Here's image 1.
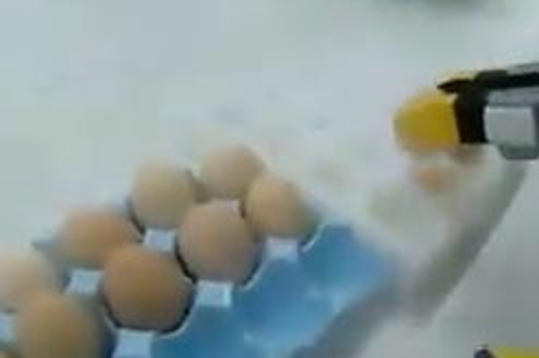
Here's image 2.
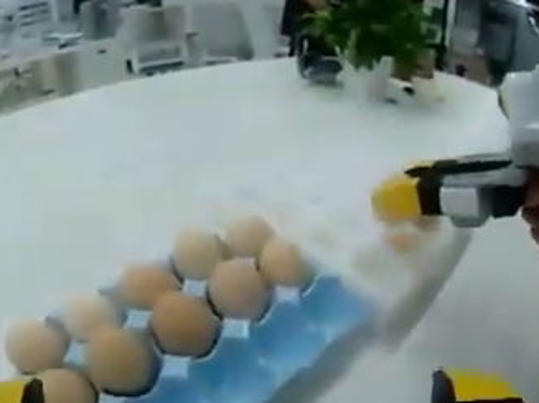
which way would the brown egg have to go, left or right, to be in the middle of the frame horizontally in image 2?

right

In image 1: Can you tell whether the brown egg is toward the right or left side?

left

